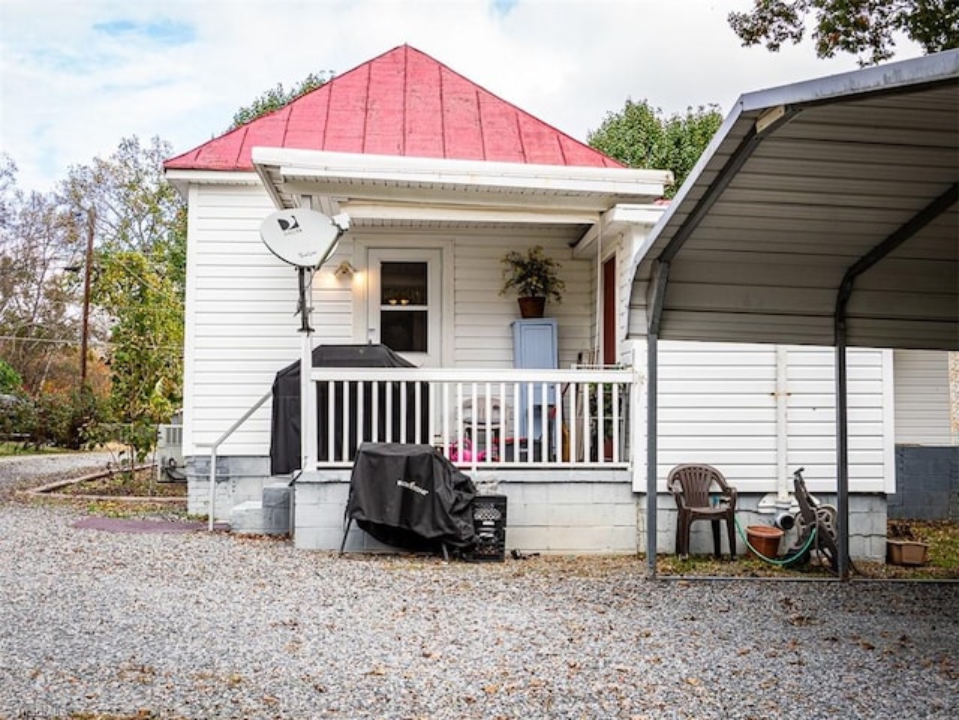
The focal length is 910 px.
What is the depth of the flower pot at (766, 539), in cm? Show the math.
Endpoints: (745, 533), (783, 533)
True span ≈ 33.4 cm
Apparent span = 783 - 745 = 38 px
Depth = focal length × true span / apparent span = 910 × 33.4 / 38 = 799.8 cm
